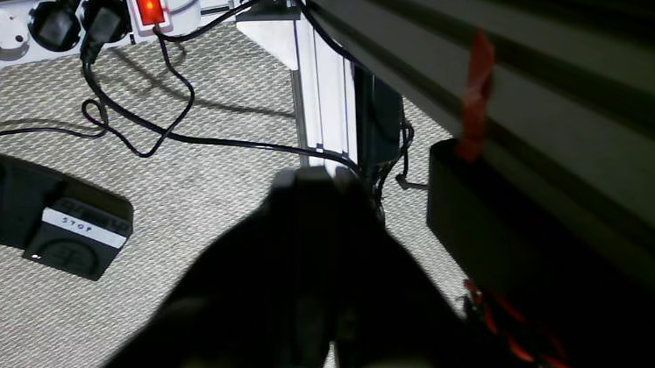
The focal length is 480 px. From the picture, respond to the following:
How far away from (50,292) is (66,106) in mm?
253

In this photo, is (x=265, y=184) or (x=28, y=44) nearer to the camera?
(x=28, y=44)

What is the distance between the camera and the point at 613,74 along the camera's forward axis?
0.116 meters

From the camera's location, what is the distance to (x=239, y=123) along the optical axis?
1.718ft

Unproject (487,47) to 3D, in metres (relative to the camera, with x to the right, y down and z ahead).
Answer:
(0.051, -0.043, 0.157)

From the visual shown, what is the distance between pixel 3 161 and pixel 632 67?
1.770 ft

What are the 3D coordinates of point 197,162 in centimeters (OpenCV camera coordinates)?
(-14.7, -2.4, 53.6)

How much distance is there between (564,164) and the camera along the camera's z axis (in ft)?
0.443

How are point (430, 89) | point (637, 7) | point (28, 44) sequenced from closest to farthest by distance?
point (637, 7), point (430, 89), point (28, 44)

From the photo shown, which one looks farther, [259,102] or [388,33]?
[259,102]

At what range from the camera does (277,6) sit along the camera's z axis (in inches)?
16.13

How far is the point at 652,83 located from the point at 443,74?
0.089 meters

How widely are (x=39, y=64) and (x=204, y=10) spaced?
0.600 ft

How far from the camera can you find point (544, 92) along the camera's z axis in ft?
0.451

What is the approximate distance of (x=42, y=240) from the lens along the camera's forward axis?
503 mm

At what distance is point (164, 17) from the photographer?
0.372 m

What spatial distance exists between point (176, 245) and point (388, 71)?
0.433 metres

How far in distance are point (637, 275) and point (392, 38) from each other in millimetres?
151

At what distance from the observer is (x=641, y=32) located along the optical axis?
11.0 centimetres

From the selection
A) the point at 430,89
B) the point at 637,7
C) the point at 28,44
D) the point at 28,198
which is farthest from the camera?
the point at 28,198

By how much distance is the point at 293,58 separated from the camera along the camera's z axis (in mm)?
450

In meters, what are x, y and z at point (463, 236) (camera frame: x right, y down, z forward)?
(0.048, 0.019, 0.172)

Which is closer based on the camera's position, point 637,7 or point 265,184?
point 637,7
